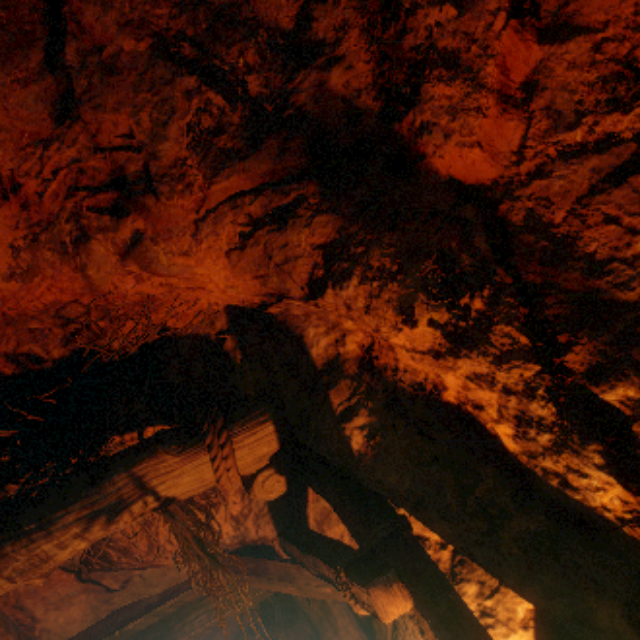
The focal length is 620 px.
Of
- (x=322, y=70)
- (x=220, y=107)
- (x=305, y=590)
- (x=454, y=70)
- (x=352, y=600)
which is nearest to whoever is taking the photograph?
(x=454, y=70)

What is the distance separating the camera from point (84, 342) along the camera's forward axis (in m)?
3.19

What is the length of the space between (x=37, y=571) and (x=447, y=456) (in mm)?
1919

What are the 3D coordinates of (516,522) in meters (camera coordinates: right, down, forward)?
(0.77, 0.80, 2.46)

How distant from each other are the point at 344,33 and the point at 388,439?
1726mm

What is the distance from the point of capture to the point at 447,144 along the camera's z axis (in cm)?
206

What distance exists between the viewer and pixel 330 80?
2.31 metres

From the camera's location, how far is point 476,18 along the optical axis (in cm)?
177

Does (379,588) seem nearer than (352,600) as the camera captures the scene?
Yes

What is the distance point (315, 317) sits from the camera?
3061mm

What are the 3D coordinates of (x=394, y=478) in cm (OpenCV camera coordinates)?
(34, 74, 288)

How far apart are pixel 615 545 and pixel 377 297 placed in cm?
119

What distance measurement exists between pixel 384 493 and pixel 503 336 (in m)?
1.23

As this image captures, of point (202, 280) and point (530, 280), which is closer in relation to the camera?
point (530, 280)

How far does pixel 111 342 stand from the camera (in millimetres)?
3091

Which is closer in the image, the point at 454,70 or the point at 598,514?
the point at 454,70

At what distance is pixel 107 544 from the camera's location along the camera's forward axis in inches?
165

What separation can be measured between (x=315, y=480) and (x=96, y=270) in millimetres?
1562

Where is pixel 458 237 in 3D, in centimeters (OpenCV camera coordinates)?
(47, -28, 212)

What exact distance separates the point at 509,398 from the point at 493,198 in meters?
0.68

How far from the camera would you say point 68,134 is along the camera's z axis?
8.09 ft

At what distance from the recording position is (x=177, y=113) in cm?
250

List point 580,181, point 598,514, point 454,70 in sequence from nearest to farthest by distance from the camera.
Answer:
point 580,181 < point 454,70 < point 598,514
